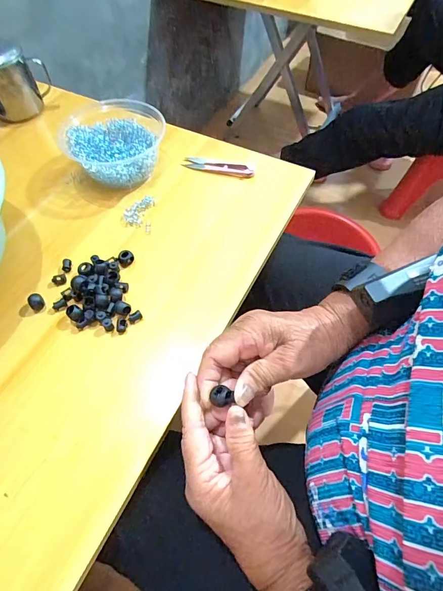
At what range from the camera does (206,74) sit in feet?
3.95

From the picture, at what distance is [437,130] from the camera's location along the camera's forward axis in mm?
855

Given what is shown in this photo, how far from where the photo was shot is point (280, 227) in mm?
455

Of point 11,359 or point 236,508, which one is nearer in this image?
point 236,508

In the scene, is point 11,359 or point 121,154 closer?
point 11,359

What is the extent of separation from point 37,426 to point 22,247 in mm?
216

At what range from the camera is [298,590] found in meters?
0.22

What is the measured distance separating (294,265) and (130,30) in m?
0.74

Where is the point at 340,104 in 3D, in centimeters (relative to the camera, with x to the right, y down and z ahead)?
(45.0, -71.9, 132.0)

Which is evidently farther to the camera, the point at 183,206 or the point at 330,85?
the point at 330,85

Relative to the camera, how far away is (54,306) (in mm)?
375

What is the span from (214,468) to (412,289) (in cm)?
19.7

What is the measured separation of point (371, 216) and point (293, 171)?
0.78 metres

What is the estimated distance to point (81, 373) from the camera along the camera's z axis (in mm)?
348

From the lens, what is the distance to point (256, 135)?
1354 mm

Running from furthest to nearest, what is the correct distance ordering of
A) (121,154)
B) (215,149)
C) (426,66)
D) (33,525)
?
(426,66) → (215,149) → (121,154) → (33,525)

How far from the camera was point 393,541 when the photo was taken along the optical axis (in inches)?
7.20

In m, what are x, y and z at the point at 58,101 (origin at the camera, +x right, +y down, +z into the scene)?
(-0.263, -0.312, 0.564)

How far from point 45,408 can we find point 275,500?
0.735ft

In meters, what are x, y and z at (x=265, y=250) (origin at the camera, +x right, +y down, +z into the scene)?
(0.057, -0.058, 0.452)

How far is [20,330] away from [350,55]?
52.73 inches

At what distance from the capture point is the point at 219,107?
1296 millimetres

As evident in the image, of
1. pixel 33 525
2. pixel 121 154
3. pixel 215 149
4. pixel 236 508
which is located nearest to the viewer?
pixel 236 508
